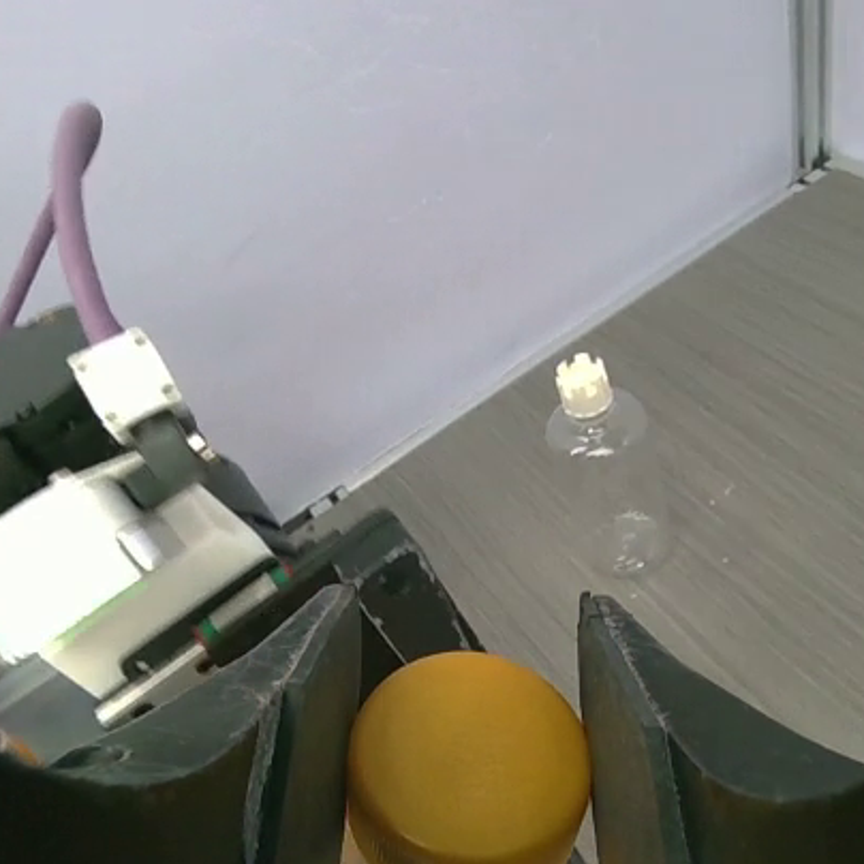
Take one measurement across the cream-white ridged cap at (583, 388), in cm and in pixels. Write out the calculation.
Real span ≈ 4.0 cm
Endpoints: (574, 355), (592, 416)
Span in the image = sqrt((592 - 574)^2 + (416 - 355)^2) = 64 px
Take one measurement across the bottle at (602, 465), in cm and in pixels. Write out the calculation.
Real span ≈ 6.2 cm
Endpoints: (568, 477), (653, 449)
Span in the image = sqrt((653 - 568)^2 + (477 - 449)^2) = 89 px
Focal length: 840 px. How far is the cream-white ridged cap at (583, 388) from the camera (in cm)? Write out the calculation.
Distance from the camera = focal length * real span / span in the image = 840 * 4.0 / 64 = 52.5 cm
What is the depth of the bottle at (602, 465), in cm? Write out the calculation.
Distance from the camera = focal length * real span / span in the image = 840 * 6.2 / 89 = 58.5 cm
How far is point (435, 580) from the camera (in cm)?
22.4
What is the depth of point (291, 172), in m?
0.667
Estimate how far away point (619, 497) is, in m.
0.591
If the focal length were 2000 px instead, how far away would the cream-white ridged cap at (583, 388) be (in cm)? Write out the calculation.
Distance from the camera = focal length * real span / span in the image = 2000 * 4.0 / 64 = 125.0 cm
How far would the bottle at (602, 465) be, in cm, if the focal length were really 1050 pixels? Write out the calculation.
Distance from the camera = focal length * real span / span in the image = 1050 * 6.2 / 89 = 73.1 cm
